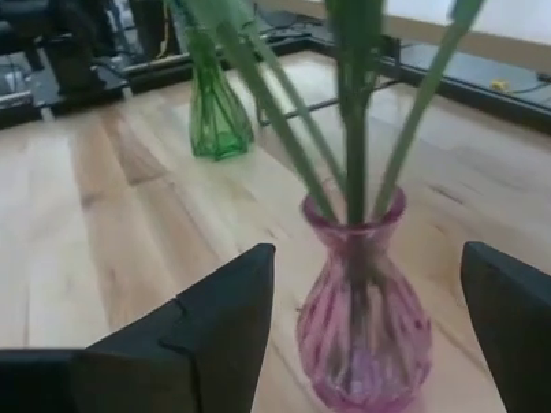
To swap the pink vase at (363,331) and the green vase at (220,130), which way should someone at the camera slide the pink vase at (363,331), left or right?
left
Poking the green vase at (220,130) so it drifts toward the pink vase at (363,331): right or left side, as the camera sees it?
left
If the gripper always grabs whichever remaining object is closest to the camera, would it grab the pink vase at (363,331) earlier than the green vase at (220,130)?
yes
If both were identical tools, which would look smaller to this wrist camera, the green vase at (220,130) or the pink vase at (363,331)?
the green vase
